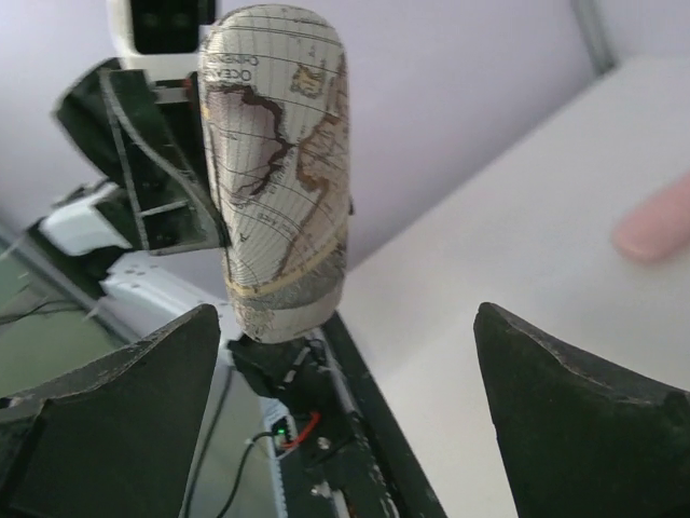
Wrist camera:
Query: Is it pixel (433, 172) or pixel (549, 205) that's farther from the camera?
Result: pixel (433, 172)
Query: Please give distance of pixel (247, 38) from pixel (43, 254). Use metres. Just the number.
Result: 0.506
Query: Which object lies further away from the lens, pixel (82, 214) or pixel (417, 114)?
Result: pixel (417, 114)
Query: How far into the scene is pixel (358, 24), counting from the camera, in metres? Just the number.
Result: 0.753
Query: From this vantage point, how far off is pixel (247, 38), in metres? Just the number.
Result: 0.167
Query: What's the depth of pixel (43, 254) in this frame, in metres? Just the number.
Result: 0.550
Query: If you measured straight from pixel (433, 172) to pixel (358, 24) with a ruler, what would you get, in metres? Just the number.
Result: 0.291
